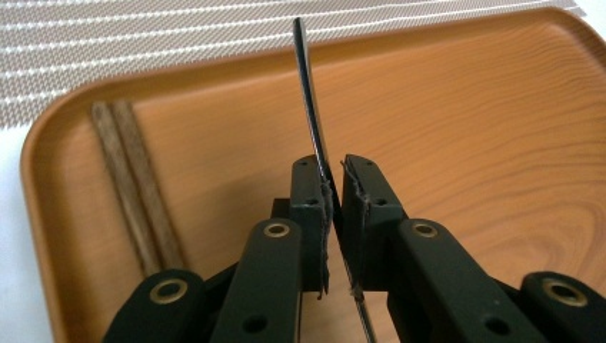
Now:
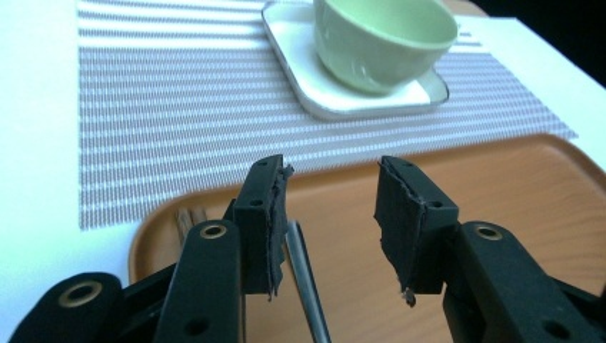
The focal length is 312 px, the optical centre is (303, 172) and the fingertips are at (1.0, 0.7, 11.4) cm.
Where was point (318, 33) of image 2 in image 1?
out of view
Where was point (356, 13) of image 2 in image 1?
out of view
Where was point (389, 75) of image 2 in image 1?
out of view
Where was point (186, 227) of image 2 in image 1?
[105, 125]
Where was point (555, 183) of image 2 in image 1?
[557, 66]
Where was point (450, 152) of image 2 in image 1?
[440, 28]
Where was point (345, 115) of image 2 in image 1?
out of view
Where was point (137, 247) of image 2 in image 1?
[32, 152]
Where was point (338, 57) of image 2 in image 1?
out of view
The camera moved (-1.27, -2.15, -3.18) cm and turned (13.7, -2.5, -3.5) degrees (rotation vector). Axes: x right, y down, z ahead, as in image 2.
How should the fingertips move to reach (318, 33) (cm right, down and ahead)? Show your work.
In image 1: out of view, so can't triangulate
Estimated depth ≈ 24.5 cm
Right of the camera = (x - centre x) * depth / focal length = (318 - 303) * 24.5 / 312 = 1.2 cm
Down from the camera = (y - centre y) * depth / focal length = (33 - 172) * 24.5 / 312 = -10.9 cm
Offset = (right, down, depth) - fingertips = (1.2, -10.9, 24.5) - (1.0, 0.7, 11.4) = (0.2, -11.6, 13.1) cm
Between the fingers? no
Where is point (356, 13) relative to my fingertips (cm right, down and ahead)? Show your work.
In image 1: out of view, so can't triangulate
Estimated depth ≈ 29.0 cm
Right of the camera = (x - centre x) * depth / focal length = (356 - 303) * 29.0 / 312 = 4.9 cm
Down from the camera = (y - centre y) * depth / focal length = (13 - 172) * 29.0 / 312 = -14.8 cm
Offset = (right, down, depth) - fingertips = (4.9, -14.8, 29.0) - (1.0, 0.7, 11.4) = (3.9, -15.5, 17.6) cm
Between the fingers? no
